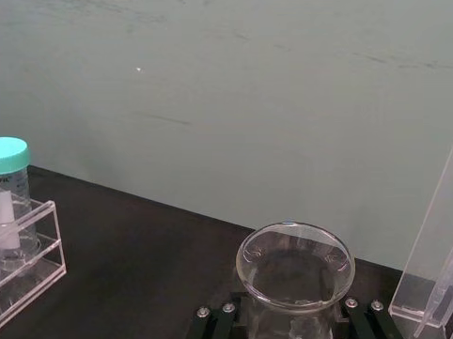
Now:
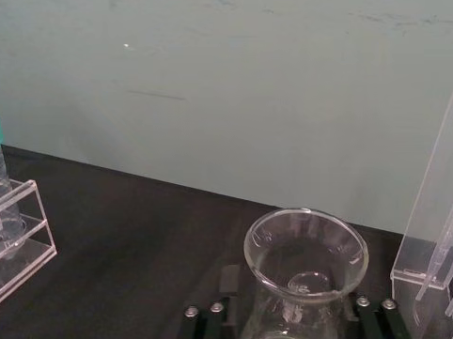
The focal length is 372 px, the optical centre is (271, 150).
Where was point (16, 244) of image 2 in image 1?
[30, 262]
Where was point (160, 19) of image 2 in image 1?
[173, 46]
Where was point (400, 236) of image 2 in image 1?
[400, 272]
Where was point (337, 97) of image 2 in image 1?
[340, 131]
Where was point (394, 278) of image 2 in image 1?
[392, 314]
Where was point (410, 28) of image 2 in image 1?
[412, 70]
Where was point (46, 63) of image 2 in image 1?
[58, 81]
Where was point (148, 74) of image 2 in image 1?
[158, 98]
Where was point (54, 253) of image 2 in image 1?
[64, 272]
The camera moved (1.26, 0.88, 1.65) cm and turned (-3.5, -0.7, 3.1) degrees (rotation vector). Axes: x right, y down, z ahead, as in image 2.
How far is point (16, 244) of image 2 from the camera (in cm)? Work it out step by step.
Match in image 1: (30, 262)
Lens distortion: small
With the camera's turn undone = (30, 262) rotated by (3.5, 0.7, -3.1) degrees = (46, 249)
Parallax in x = 46 − 16 = 30 px
Pixels from centre = 46 − 271 = -225 px
Depth = (focal length × move right − pixels from centre × move ahead) / parallax = (372 × 1.26 − (-225) × 1.65) / 30 = (468.72 − (-371.25)) / 30 = 839.97 / 30 = 28.0 cm
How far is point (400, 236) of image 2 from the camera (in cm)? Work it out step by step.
Match in image 1: (400, 272)
Lens distortion: small
With the camera's turn undone = (400, 272) rotated by (3.5, 0.7, -3.1) degrees = (409, 241)
Parallax in x = 409 − 400 = 9 px, too small to triangulate
Depth by eye ≈ 35.8 cm
